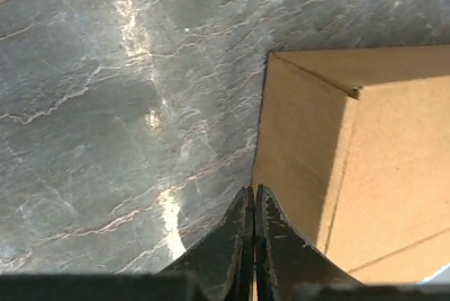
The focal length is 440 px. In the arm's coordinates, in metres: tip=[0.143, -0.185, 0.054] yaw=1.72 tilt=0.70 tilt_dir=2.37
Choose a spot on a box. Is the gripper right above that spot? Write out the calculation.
Box: pixel (396, 156)
Going straight down, the gripper lands at: (190, 145)
Error right in the picture ≈ 0.067 m
Error up in the picture ≈ -0.003 m
Picture right, in the arm's axes = (cos(yaw), sin(yaw)) = (cos(1.72), sin(1.72)) = (-0.149, 0.989)
Picture up, in the arm's axes = (-sin(yaw), cos(yaw)) = (-0.989, -0.149)
Move = error right · picture right + error up · picture up = 0.067 · (-0.149, 0.989) + (-0.003) · (-0.989, -0.149) = (-0.007, 0.067) m
Target = tip + move = (0.143, -0.185) + (-0.007, 0.067) = (0.136, -0.118) m
Length of the move = √((-0.007)² + 0.067²) = 0.067 m
Lined up (within 0.02 m)? 0.067 ≥ 0.02, so no
